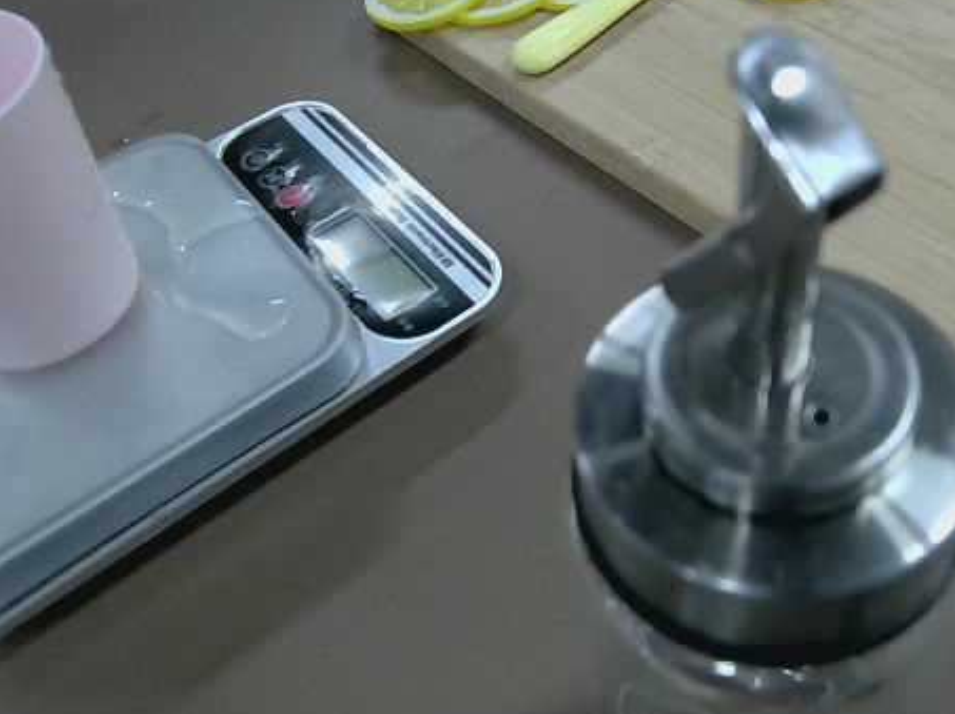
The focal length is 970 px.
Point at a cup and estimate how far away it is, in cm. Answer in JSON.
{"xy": [34, 268], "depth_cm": 26.6}
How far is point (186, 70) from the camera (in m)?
0.455
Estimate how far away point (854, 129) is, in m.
0.089
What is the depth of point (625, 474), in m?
0.115
